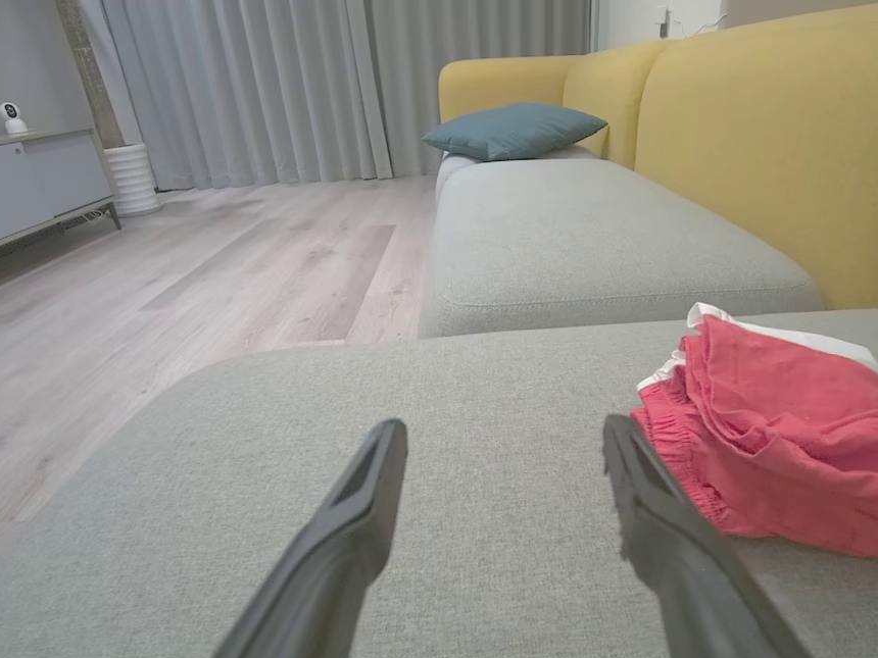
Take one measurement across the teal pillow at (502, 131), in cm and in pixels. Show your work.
True span ≈ 65.2 cm
Edge pixels: (423, 138), (606, 124)
Span in pixels = √((606 - 423)² + (138 - 124)²) = 184 px
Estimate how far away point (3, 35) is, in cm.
218.1
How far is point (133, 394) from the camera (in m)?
1.12
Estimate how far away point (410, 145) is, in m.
3.44
